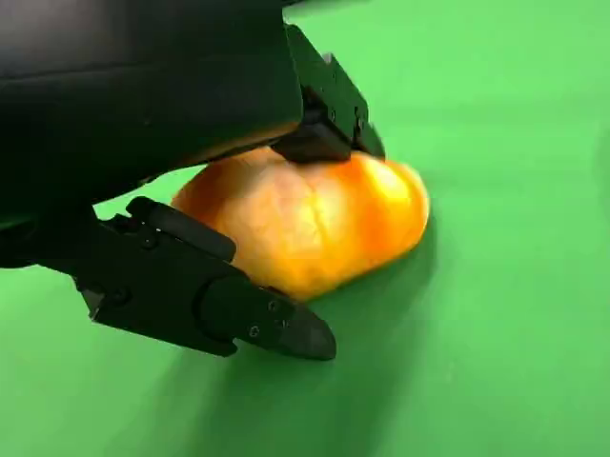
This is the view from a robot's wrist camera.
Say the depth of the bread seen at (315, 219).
Roughly 5.0 in from the viewpoint.

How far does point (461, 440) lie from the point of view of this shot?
4.1 in from the camera.

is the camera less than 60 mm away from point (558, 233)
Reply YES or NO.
NO

